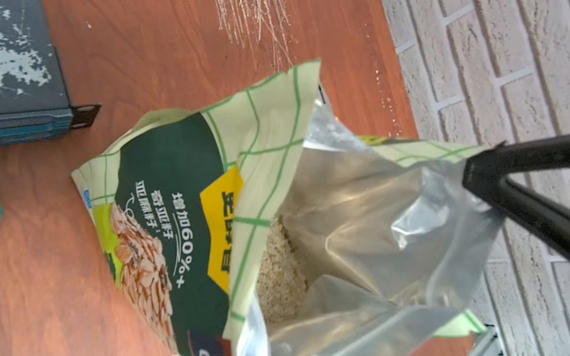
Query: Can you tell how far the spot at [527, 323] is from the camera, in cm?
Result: 58.1 cm
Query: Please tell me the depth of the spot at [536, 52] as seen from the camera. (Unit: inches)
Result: 20.3 in
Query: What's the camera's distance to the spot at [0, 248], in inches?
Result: 7.6 in
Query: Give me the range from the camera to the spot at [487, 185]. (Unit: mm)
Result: 166 mm
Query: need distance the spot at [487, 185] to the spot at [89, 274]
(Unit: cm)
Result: 25.4 cm
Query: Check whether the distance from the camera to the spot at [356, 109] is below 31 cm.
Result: nope
